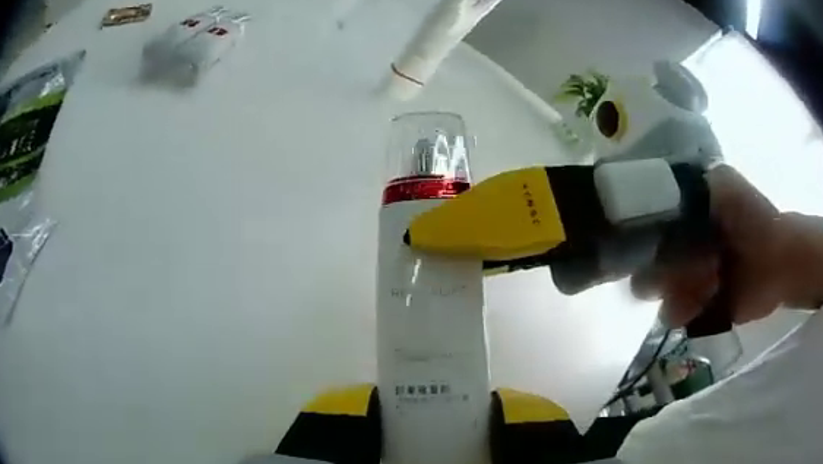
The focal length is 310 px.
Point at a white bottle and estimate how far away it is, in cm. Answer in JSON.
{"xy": [434, 390], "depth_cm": 8.8}
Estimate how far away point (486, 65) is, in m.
0.938
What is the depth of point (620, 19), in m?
1.785
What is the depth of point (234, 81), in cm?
17.4
